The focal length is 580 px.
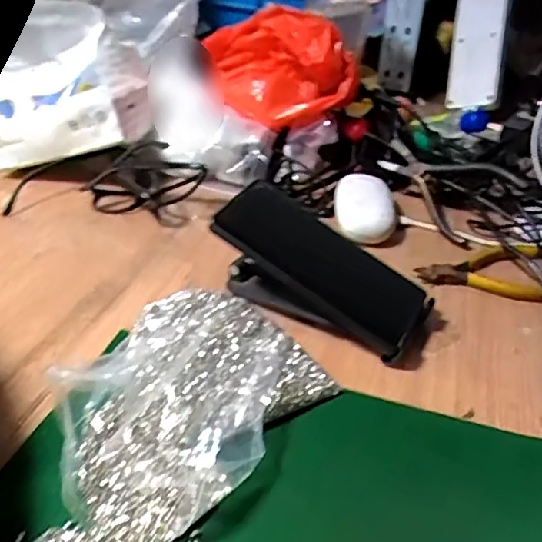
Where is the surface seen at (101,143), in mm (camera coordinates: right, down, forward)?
(-167, -126, 578)

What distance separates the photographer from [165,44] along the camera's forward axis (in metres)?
0.673

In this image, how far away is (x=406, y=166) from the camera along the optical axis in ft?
1.983

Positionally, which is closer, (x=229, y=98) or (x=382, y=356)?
(x=382, y=356)

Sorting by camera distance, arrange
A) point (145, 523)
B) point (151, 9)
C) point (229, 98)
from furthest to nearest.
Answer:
point (151, 9) → point (229, 98) → point (145, 523)

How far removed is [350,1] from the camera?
754mm

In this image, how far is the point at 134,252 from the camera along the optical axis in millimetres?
509

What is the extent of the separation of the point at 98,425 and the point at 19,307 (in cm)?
15.4

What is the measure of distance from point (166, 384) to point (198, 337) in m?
0.039

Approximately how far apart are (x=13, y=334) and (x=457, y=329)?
335mm

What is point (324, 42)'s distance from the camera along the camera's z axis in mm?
602

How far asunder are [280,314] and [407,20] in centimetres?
58.1

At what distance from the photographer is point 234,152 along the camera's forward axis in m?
0.605

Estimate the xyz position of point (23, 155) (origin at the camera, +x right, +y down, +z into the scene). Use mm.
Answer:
(-248, -116, 590)

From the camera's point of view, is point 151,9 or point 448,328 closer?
point 448,328

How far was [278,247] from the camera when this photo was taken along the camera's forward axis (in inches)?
16.49

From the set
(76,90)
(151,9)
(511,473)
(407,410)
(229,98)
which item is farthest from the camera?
(151,9)

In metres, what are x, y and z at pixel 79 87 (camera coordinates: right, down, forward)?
(-0.180, -0.172, 0.552)

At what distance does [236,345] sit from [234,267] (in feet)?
0.348

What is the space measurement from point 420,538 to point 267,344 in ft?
0.491

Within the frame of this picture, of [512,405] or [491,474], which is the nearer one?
[491,474]

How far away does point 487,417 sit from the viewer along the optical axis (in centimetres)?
37.8

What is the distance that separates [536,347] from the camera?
1.439 feet
